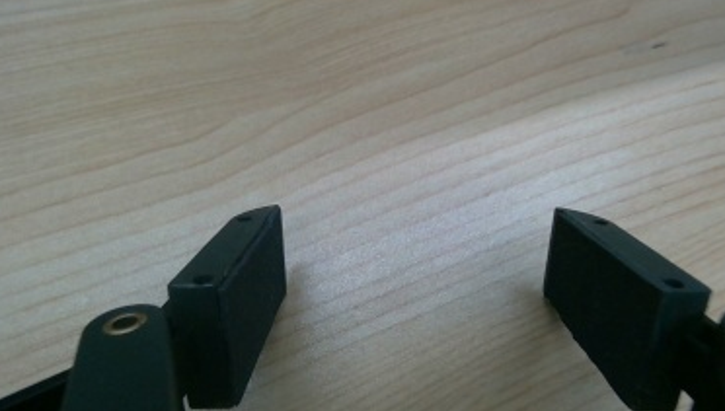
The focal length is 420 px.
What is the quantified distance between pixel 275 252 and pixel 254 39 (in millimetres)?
100

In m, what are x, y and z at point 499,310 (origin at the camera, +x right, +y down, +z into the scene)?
(0.034, 0.026, 0.104)

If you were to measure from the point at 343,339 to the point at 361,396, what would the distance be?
0.044 ft

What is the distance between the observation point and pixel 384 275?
0.357 feet

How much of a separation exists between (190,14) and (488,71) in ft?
0.372

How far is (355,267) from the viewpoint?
11.0cm

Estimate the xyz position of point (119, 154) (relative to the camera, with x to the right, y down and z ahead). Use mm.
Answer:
(-73, -15, 129)

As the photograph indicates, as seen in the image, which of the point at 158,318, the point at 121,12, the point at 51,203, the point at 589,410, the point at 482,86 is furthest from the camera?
the point at 121,12

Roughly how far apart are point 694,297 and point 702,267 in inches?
2.52

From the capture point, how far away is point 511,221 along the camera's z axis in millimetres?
116

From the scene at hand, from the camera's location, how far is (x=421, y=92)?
0.141 metres

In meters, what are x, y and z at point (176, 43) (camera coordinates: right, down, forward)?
(-0.067, -0.058, 0.154)

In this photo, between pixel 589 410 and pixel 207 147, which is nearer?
pixel 589 410

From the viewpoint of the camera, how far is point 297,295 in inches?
4.19

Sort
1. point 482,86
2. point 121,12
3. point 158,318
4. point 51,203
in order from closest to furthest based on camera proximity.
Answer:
1. point 158,318
2. point 51,203
3. point 482,86
4. point 121,12

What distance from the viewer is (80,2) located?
166 millimetres

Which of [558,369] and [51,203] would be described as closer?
[558,369]

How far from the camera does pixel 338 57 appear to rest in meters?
0.150

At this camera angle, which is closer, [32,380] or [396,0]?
[32,380]

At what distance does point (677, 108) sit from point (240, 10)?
0.159m

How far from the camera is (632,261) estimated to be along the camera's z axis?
0.221ft

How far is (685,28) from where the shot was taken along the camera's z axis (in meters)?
0.156

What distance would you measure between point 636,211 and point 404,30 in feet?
0.327
